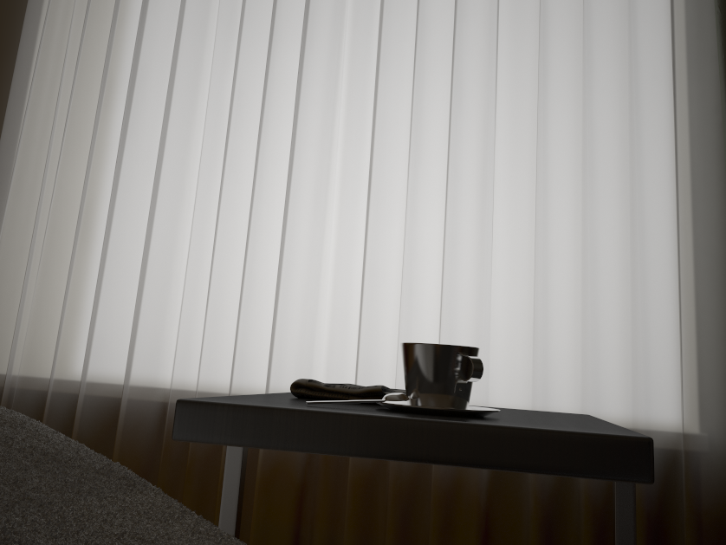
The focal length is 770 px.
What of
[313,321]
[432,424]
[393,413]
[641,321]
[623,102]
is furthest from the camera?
[313,321]

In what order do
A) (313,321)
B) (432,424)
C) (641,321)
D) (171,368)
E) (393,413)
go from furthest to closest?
(171,368) > (313,321) > (641,321) > (393,413) > (432,424)

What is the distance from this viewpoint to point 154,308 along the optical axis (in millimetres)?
2148

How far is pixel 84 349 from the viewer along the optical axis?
225 cm

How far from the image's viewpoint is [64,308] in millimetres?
2233

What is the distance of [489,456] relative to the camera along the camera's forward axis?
2.61ft

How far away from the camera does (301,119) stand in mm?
2092

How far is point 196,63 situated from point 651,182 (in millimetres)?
1326

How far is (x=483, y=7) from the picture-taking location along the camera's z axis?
6.53ft

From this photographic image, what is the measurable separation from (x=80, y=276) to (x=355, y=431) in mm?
1659

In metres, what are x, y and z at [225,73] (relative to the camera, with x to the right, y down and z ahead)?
(-0.41, -0.59, 2.22)

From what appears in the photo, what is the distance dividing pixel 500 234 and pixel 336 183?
1.55 ft

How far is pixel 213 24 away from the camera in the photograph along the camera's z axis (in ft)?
7.50

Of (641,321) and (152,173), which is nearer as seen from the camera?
(641,321)

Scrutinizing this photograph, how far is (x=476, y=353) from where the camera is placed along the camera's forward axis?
94cm

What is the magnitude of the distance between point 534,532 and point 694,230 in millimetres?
761

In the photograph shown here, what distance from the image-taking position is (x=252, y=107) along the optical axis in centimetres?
218

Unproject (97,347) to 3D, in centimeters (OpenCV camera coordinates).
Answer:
(-75, 21, 219)

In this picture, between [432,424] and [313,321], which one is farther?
[313,321]

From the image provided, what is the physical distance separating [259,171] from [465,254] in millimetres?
621

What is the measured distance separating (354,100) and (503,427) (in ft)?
4.68

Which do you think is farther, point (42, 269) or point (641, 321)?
point (42, 269)

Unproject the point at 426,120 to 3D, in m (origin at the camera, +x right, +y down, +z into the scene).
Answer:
(0.17, -0.40, 2.00)
